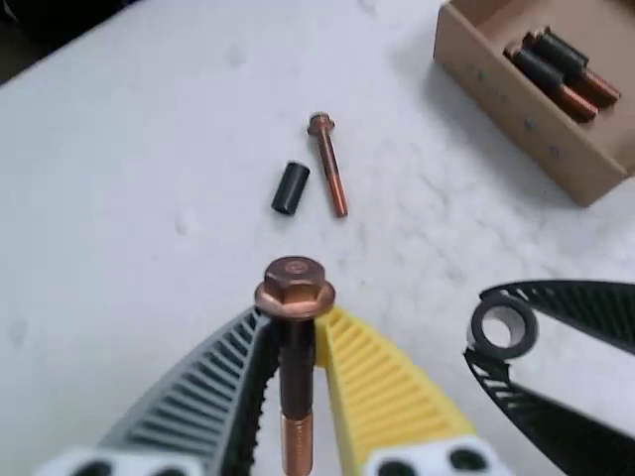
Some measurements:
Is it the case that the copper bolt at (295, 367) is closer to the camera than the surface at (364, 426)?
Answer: no
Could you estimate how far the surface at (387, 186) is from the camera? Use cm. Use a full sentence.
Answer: The distance between the lens and the surface at (387, 186) is 34.3 cm.
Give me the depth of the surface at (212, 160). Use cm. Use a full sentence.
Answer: The camera sees the surface at (212, 160) at a depth of 37.8 cm.
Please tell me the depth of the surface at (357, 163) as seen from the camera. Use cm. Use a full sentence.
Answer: The range from the camera to the surface at (357, 163) is 35.4 cm.
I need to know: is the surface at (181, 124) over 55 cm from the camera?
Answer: no
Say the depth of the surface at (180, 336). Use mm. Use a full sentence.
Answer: The z-distance from the camera to the surface at (180, 336) is 336 mm.
